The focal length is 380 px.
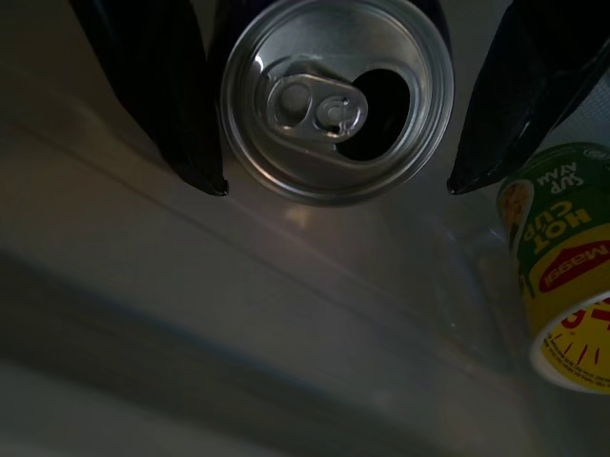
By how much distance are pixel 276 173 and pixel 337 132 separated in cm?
1.9

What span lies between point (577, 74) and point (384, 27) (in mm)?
36

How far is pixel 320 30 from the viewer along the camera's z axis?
0.242ft

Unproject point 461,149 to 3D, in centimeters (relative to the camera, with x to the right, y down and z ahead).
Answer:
(4.0, -2.3, 9.7)

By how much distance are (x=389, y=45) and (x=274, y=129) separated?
0.100 ft

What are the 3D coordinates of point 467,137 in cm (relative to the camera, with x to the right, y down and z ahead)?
(4.0, -2.5, 9.3)

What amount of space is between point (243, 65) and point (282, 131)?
16 mm

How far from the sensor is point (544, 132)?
0.076m

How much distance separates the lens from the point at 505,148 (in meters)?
0.080

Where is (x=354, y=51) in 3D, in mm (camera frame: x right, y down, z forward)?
(10, -38, 77)

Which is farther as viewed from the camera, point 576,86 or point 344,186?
point 344,186

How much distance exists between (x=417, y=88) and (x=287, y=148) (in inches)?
1.28

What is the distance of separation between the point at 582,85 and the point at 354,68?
0.042m

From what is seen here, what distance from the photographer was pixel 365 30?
2.93 inches

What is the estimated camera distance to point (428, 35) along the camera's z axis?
0.076 meters

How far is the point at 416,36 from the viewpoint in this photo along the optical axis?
76mm

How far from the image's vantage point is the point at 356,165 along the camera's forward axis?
93 mm

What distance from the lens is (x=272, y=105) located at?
8.1 cm

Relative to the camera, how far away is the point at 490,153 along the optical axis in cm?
8.5
